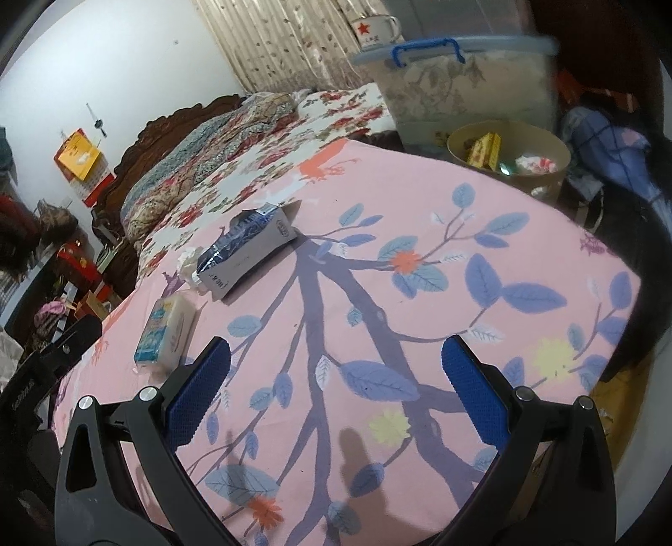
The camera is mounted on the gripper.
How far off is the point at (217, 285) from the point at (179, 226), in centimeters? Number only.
81.2
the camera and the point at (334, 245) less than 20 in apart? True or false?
true
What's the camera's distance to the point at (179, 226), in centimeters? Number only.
89.2
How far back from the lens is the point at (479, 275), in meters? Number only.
0.186
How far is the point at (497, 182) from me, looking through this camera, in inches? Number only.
9.4
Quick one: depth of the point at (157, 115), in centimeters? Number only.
158.4
